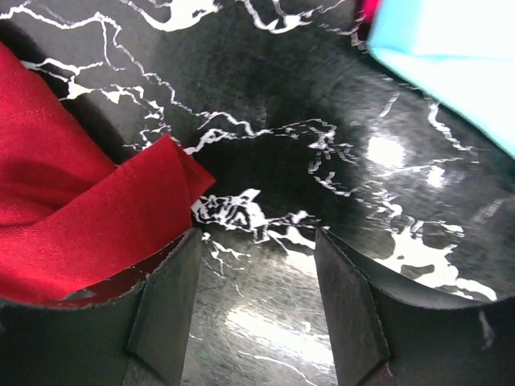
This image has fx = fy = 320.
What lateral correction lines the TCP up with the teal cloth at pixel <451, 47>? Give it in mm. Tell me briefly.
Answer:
About 58 mm right, I think.
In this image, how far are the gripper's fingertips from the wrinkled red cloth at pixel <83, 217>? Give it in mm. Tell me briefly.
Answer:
The gap is 75 mm.
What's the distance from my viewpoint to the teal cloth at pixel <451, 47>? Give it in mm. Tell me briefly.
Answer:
Roughly 91 mm.
